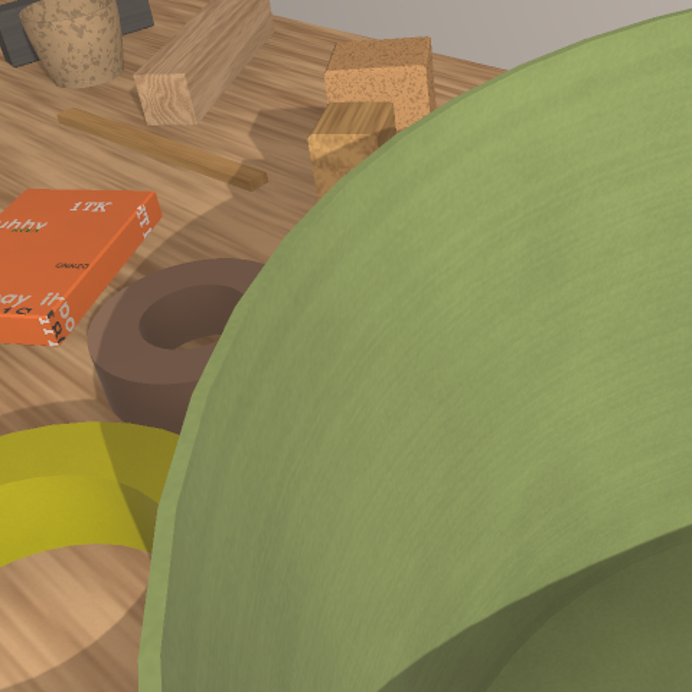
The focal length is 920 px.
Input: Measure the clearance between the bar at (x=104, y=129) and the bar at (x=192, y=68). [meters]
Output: 0.01 m
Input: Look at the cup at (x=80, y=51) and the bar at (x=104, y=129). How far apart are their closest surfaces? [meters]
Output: 0.03 m
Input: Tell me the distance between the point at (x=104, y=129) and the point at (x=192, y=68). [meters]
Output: 0.05 m
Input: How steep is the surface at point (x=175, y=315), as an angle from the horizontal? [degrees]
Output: 90°
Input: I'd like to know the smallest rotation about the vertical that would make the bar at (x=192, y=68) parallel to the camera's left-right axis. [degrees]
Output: 76°
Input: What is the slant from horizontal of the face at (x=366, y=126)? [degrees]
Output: 0°
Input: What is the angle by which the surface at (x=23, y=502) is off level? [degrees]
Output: 90°
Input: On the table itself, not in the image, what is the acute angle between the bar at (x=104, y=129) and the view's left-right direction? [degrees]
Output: 43°
